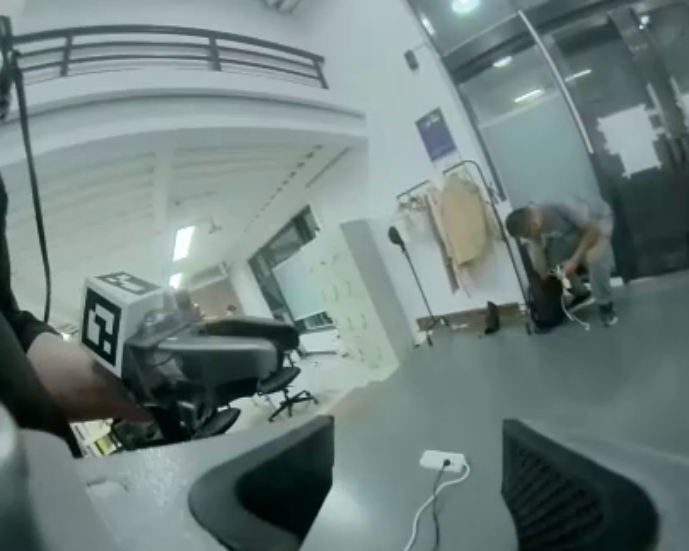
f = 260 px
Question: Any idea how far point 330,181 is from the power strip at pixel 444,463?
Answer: roughly 10.4ft

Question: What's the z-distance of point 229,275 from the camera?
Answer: roughly 19.9ft

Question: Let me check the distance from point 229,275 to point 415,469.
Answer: roughly 19.4ft

